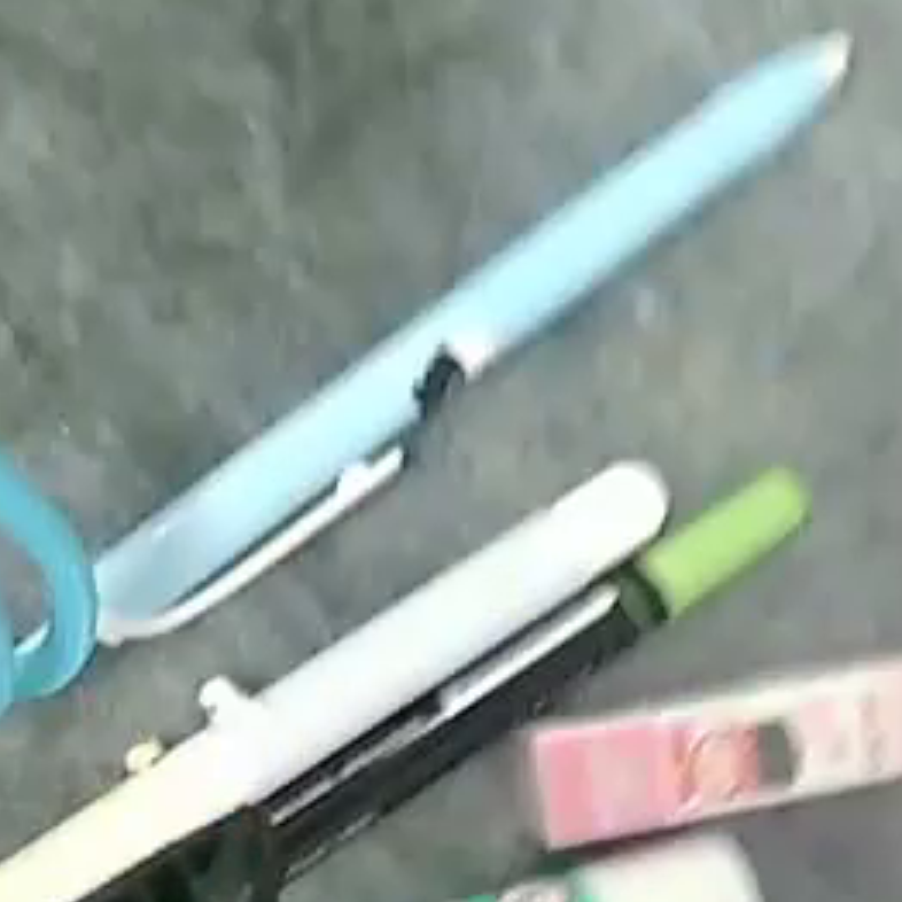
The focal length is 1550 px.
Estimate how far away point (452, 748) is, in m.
0.21
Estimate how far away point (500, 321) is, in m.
0.21
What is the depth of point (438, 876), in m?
0.22
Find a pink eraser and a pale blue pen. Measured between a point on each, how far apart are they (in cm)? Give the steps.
Pink eraser: pixel (790, 738), depth ≈ 21.5 cm
Pale blue pen: pixel (328, 456), depth ≈ 20.7 cm
Offset across the image ≈ 7.4 cm
Depth offset = 21.5 − 20.7 = 0.8 cm
Straight-line distance = √(offset across the image² + depth offset²) = √(7.4² + 0.8²) = 7.4 cm
